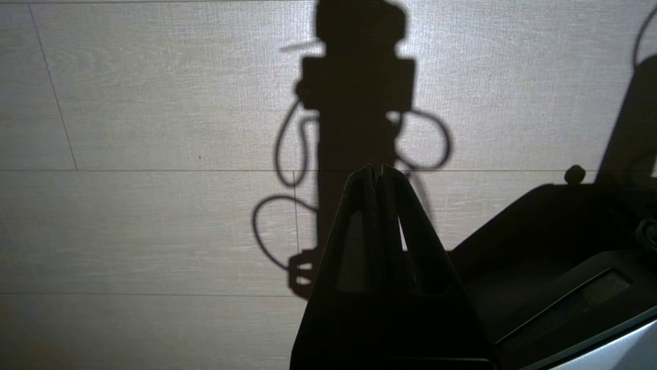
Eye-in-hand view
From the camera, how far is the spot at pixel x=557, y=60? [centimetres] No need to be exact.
43

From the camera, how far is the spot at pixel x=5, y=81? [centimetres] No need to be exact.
48

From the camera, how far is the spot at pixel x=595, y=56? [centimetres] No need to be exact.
42

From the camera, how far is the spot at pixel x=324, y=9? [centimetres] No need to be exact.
42

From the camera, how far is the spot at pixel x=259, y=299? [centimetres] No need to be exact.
57

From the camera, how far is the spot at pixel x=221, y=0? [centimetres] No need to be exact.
43

